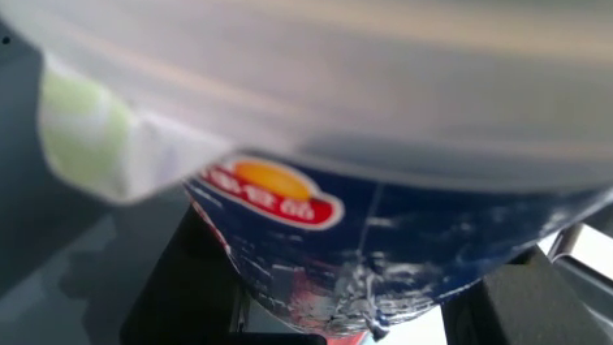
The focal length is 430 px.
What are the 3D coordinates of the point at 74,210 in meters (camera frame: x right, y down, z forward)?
(-0.132, 0.021, 0.240)

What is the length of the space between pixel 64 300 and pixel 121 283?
28 mm

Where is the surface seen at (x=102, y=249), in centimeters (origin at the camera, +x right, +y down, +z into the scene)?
(-11.2, 4.2, 23.3)

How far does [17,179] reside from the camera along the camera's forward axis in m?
0.238

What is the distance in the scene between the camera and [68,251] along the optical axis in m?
0.229

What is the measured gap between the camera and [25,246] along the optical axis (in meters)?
0.224

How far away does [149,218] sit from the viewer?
24.8 cm

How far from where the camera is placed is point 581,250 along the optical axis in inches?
15.29

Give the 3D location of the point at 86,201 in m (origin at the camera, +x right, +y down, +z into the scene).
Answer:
(-0.127, 0.016, 0.245)

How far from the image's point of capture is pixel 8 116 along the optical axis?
25.1 centimetres

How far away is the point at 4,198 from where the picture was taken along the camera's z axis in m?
0.231

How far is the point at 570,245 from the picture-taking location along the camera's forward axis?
1.287ft

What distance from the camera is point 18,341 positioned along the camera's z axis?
0.665ft
